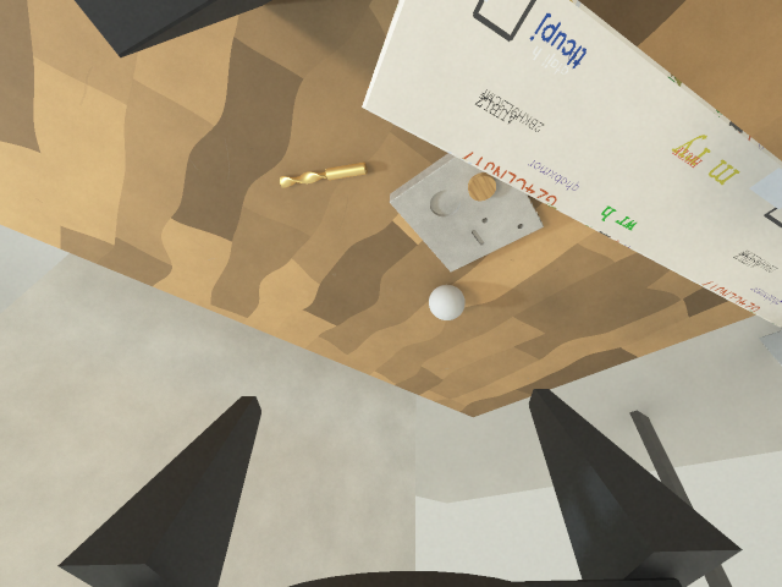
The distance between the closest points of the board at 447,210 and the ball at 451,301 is 0.021 m.
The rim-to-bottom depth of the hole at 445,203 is 0.004 m.
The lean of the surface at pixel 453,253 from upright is 90 deg.
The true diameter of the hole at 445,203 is 0.026 m.
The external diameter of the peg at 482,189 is 0.021 m.
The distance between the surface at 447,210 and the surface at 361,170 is 0.082 m.
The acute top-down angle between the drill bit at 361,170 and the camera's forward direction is 76 deg.
